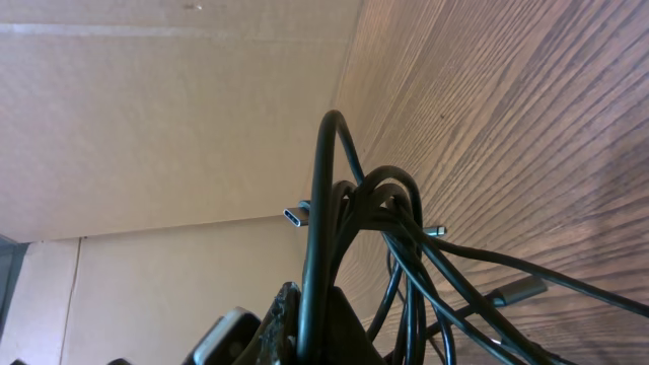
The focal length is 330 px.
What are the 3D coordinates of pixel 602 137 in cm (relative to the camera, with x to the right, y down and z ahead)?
(16.7, -2.6, 19.3)

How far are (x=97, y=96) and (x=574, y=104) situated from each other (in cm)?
58.6

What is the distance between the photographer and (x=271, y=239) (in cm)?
107.4

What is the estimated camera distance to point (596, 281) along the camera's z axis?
207 mm

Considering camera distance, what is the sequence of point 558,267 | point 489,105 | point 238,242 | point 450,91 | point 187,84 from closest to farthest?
point 558,267
point 489,105
point 450,91
point 187,84
point 238,242

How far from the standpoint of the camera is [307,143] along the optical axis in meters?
0.736

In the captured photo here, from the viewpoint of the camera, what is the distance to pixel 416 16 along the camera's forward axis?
1.144 feet

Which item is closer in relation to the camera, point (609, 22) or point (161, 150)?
point (609, 22)

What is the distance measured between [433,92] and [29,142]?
2.114 feet

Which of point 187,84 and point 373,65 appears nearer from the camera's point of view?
point 373,65

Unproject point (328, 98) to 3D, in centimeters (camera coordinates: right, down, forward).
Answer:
(1.2, -15.4, 62.0)

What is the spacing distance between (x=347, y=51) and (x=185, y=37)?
0.789 feet

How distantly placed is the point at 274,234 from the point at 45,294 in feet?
2.112

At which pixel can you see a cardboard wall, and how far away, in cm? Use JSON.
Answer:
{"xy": [152, 112], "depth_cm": 55.1}

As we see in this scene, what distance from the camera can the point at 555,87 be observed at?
0.216 metres

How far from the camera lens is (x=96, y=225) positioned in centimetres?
84.6

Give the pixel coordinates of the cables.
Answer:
[377, 219]

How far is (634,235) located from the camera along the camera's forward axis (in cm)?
18.5

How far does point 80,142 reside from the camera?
1.889 ft
